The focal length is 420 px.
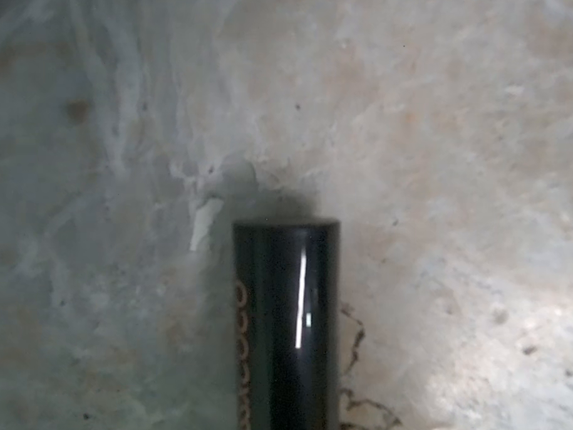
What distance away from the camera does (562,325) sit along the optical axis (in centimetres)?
8.6

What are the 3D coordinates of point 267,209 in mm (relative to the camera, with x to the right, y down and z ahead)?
(-4, -1, 88)

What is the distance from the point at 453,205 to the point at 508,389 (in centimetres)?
3.9

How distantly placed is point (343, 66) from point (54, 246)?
0.070 m

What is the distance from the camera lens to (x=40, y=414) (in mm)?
94

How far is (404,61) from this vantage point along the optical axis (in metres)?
0.085

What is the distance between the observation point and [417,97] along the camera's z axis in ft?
0.280

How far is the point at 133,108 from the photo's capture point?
8.9 centimetres

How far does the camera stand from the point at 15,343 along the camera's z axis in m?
0.093

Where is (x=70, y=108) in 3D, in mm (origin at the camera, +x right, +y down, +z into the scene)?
(-44, -20, 89)

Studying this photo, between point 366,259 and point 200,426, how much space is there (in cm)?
5.2

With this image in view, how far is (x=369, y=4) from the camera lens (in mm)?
85

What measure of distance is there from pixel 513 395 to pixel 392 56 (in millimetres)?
71

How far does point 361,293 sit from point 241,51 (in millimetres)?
52

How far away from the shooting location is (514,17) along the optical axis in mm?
83

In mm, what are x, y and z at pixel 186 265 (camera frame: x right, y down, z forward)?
(-21, 11, 90)

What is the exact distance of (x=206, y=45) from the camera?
0.087 metres

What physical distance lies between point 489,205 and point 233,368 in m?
0.063
